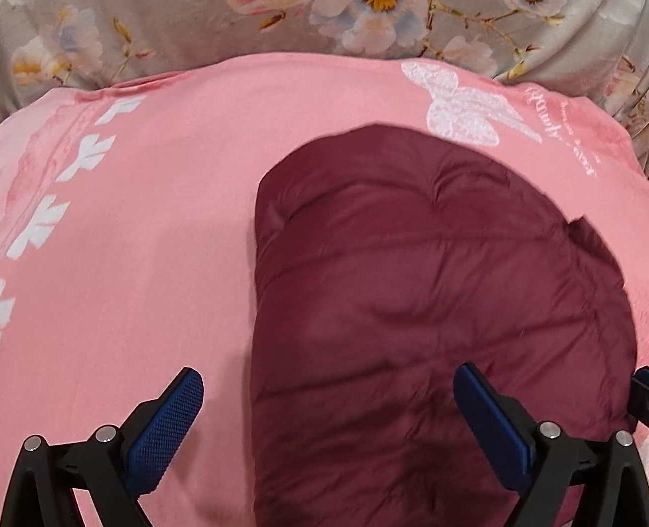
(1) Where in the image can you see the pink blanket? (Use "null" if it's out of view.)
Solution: (136, 262)
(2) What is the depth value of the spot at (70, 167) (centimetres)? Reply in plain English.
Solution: The spot at (70, 167) has a depth from the camera of 35.8 cm.
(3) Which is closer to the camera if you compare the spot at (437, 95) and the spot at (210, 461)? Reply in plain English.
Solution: Checking the spot at (437, 95) against the spot at (210, 461), the one with less depth is the spot at (210, 461).
